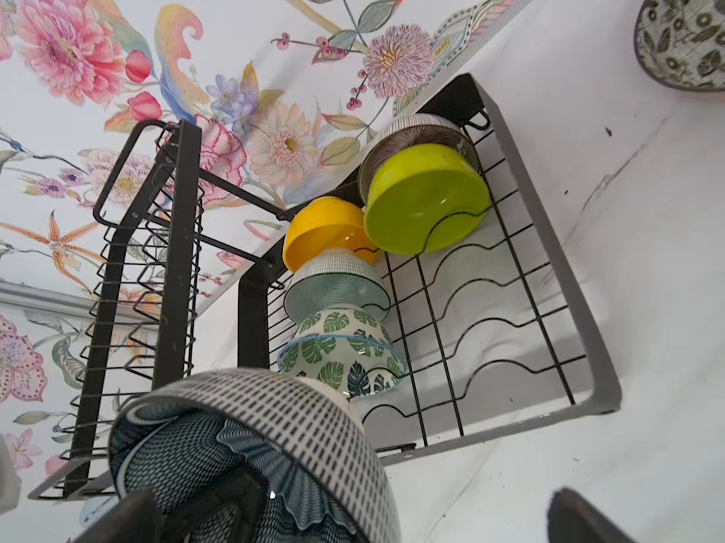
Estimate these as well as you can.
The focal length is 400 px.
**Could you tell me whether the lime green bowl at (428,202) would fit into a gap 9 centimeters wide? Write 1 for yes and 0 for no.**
0

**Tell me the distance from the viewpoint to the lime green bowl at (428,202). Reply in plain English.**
The depth of the lime green bowl at (428,202) is 39.2 centimeters.

